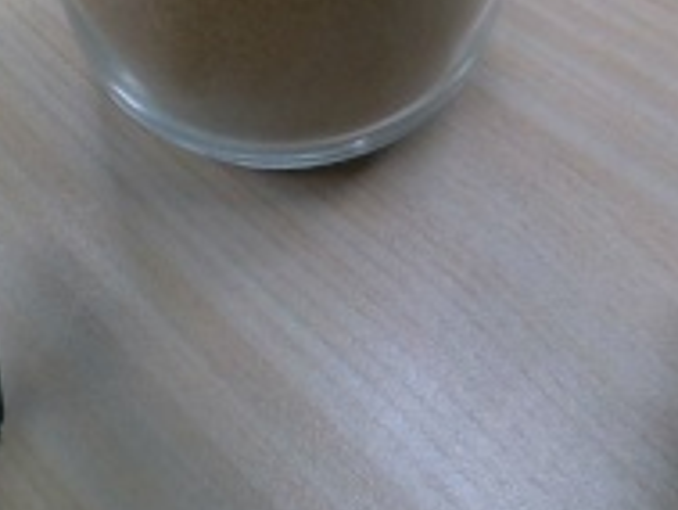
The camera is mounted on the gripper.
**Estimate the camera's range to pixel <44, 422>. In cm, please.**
around 13.1 centimeters

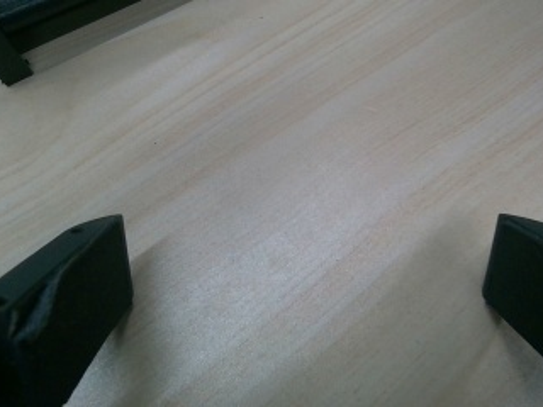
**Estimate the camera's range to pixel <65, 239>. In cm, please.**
around 7.7 centimeters

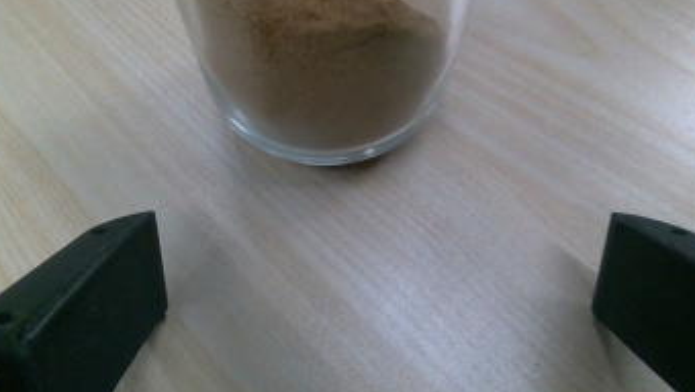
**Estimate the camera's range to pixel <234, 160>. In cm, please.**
around 15.3 centimeters

